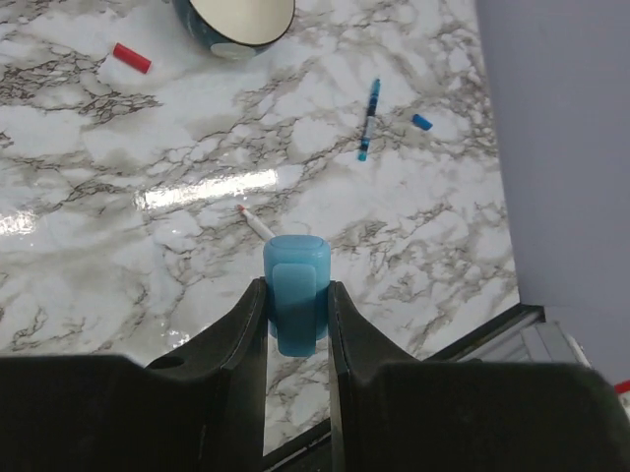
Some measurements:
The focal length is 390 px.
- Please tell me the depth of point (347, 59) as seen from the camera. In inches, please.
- ~19.3 inches
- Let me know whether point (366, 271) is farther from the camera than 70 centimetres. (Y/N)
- N
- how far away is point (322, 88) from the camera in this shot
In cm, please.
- ~46.7 centimetres
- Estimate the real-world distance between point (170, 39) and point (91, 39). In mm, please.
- ~69 millimetres
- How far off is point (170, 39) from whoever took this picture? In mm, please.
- ~367 millimetres
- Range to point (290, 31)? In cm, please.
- ~44.3 centimetres
